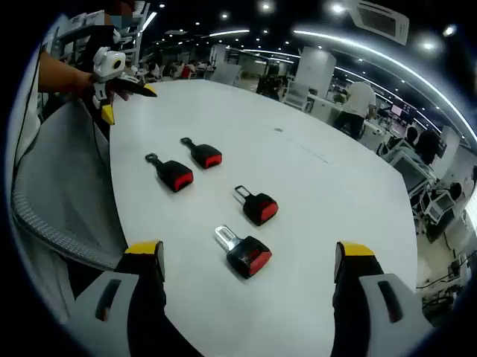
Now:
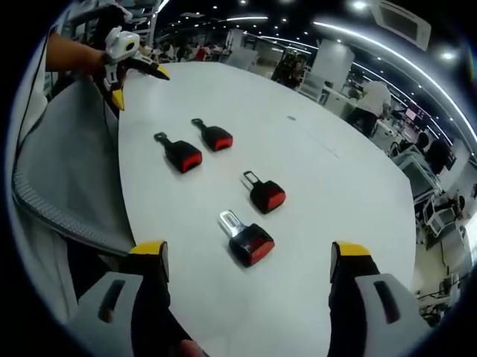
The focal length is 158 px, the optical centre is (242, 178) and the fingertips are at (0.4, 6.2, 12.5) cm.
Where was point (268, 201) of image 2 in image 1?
[261, 213]
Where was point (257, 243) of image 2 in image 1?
[254, 254]
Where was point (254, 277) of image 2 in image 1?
[254, 288]
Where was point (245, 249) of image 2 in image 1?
[243, 261]
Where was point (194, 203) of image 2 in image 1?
[189, 220]
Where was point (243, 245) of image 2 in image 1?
[240, 258]
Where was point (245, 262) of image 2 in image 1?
[244, 273]
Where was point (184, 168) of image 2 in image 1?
[176, 187]
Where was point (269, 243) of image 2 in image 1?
[266, 253]
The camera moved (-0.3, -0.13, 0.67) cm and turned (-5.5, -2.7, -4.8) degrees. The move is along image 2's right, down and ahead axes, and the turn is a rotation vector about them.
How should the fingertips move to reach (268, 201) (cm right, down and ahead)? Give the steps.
Same point in image 1: (261, 213)
Lens distortion: small
With the camera's turn undone = (261, 213) rotated by (5.5, 2.7, 4.8) degrees = (266, 199)
Shift in x = 266 - 268 = -2 px, too small to triangulate
Depth ≈ 26.5 cm
Right of the camera ≈ 4.4 cm
Down from the camera ≈ 4.1 cm
From the fingertips = (right, down, depth) - fingertips = (4.4, 4.1, 26.5) - (0.4, 6.2, 12.5) = (4.0, -2.1, 14.0) cm
Would closing now pinch that exact spot? no
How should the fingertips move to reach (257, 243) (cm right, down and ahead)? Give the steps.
Same point in image 1: (254, 254)
Lens distortion: small
With the camera's turn undone = (254, 254) rotated by (5.5, 2.7, 4.8) degrees = (255, 237)
Shift in y = 237 - 243 = -6 px, too small to triangulate
Depth ≈ 20.5 cm
Right of the camera ≈ 2.1 cm
Down from the camera ≈ 9.1 cm
From the fingertips = (right, down, depth) - fingertips = (2.1, 9.1, 20.5) - (0.4, 6.2, 12.5) = (1.7, 2.9, 8.0) cm
Would closing now pinch that exact spot? no
